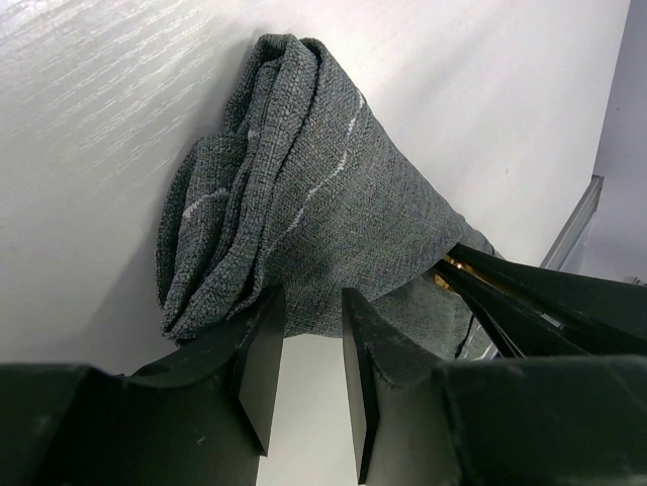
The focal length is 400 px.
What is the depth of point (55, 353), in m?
0.104
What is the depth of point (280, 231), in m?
0.125
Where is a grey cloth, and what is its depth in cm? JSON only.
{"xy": [299, 197], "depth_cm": 12.4}
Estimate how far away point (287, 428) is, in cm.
20.2
